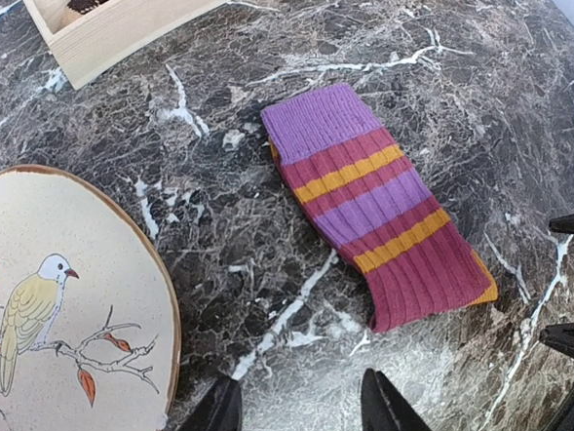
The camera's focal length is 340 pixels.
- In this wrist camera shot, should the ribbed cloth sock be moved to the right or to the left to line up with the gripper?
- left
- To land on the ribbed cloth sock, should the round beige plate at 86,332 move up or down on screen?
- up
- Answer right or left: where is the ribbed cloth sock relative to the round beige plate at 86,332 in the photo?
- right
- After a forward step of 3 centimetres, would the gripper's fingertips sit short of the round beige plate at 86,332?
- yes
